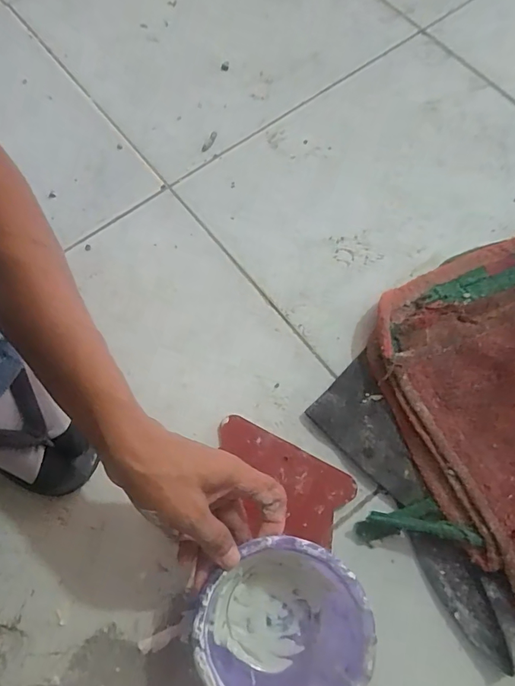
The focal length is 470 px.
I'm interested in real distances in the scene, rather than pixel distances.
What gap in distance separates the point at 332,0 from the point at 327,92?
150 mm

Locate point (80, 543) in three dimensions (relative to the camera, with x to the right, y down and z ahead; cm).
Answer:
(-16.2, 18.4, 40.2)

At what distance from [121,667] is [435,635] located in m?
0.266

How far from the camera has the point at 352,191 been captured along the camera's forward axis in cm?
55.9

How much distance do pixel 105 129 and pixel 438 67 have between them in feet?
1.392

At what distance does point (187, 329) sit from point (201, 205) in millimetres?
151

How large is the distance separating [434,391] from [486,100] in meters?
0.398

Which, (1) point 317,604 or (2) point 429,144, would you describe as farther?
(2) point 429,144

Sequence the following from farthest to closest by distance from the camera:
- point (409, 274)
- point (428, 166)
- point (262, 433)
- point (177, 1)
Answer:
point (177, 1), point (428, 166), point (409, 274), point (262, 433)

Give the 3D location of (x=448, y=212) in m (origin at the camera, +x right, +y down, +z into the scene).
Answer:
(0.209, -0.142, 0.545)

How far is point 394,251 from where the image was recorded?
0.526 m

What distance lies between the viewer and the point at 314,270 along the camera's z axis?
20.37 inches

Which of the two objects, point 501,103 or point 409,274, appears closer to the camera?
point 409,274

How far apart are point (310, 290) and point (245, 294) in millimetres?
69

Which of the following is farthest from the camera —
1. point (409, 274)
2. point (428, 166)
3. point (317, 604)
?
point (428, 166)

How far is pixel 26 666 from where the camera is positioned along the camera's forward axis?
36.2 cm

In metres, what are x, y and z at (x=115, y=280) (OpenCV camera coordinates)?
(-0.155, -0.066, 0.504)

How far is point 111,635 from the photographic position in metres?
0.373

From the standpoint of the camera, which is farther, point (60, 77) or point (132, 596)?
point (60, 77)

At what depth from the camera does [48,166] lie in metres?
0.557

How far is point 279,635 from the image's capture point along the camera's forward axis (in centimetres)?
36.8

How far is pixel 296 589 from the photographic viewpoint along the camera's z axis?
377 mm

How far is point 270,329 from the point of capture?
1.602ft
